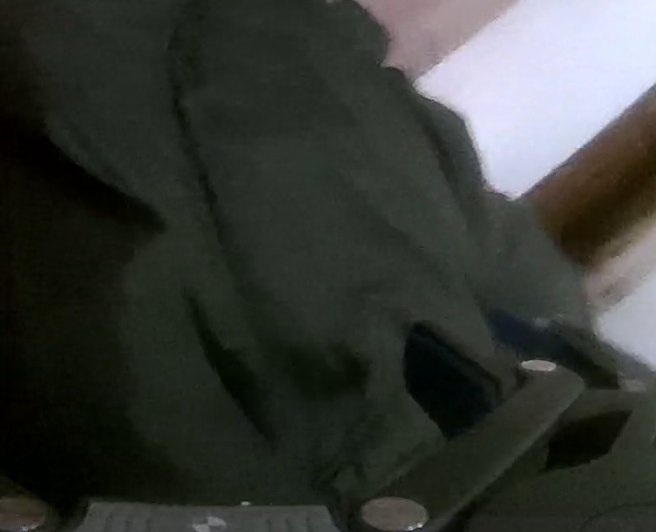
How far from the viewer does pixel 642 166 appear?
1.45m

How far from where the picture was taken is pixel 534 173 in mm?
1187

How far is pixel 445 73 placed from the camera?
783mm

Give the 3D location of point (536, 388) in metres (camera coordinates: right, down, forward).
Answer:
(0.033, 0.020, 0.097)

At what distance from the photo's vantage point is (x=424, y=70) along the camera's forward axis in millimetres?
738

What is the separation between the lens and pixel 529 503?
68 millimetres

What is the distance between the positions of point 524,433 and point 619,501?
0.066ft

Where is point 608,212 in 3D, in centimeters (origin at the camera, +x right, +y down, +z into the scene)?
(71.7, -11.2, 155.1)

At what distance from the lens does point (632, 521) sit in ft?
0.20

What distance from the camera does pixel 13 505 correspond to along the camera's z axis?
0.06m

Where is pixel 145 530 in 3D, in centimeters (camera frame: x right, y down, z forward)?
(-1.7, 2.7, 6.0)

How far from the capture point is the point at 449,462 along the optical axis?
0.08 metres

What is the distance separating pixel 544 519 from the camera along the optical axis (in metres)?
0.07
